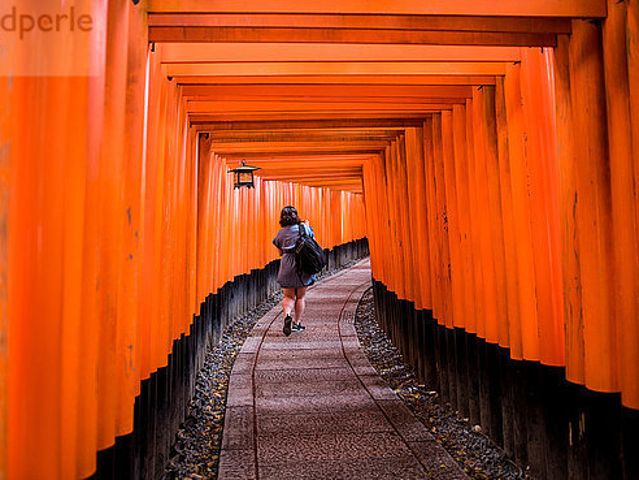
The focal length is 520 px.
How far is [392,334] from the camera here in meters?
7.84

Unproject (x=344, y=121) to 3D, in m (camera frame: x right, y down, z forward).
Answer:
(0.27, -1.27, 5.65)

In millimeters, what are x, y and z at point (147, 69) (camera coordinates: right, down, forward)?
(-928, -917, 2770)

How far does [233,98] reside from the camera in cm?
451

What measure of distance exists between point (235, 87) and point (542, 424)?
3250 millimetres

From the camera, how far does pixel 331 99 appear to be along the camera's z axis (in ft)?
14.7

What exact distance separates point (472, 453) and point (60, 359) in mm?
3378

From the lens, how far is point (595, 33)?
8.99 ft

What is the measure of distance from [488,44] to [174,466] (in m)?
3.52

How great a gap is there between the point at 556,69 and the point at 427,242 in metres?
2.88

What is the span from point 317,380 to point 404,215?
228 centimetres

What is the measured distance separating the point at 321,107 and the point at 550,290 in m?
2.49

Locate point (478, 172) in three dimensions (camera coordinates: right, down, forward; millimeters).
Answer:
(1236, -526, 4131)

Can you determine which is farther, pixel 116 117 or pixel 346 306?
pixel 346 306

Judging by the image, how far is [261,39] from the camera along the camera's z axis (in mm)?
2867

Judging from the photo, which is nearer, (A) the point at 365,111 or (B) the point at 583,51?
(B) the point at 583,51

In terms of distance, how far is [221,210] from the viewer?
8.01 m

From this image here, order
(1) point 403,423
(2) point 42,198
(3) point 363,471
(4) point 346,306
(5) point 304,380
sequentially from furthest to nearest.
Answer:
(4) point 346,306 → (5) point 304,380 → (1) point 403,423 → (3) point 363,471 → (2) point 42,198

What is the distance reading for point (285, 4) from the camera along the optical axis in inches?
98.5

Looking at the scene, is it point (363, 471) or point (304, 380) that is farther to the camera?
point (304, 380)

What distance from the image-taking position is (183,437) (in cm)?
433

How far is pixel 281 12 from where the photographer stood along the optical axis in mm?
2501

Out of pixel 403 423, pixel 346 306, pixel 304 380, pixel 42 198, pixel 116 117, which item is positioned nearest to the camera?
pixel 42 198
